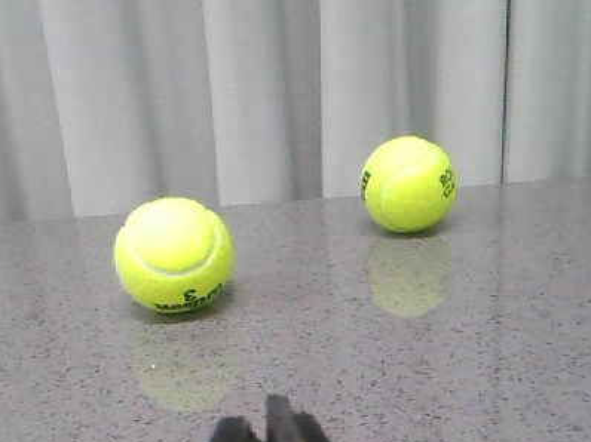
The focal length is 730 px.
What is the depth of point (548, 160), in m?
0.642
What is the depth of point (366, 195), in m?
0.522
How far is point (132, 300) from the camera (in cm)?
45.5
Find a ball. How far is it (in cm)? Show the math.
Pixel: (174, 255)
Opposite edges: (113, 255), (233, 255)
Apparent span = 233 − 113 = 120 px
Real span ≈ 6.8 cm
Depth = focal length × real span ÷ apparent span = 730 × 6.8 ÷ 120 = 41.4 cm
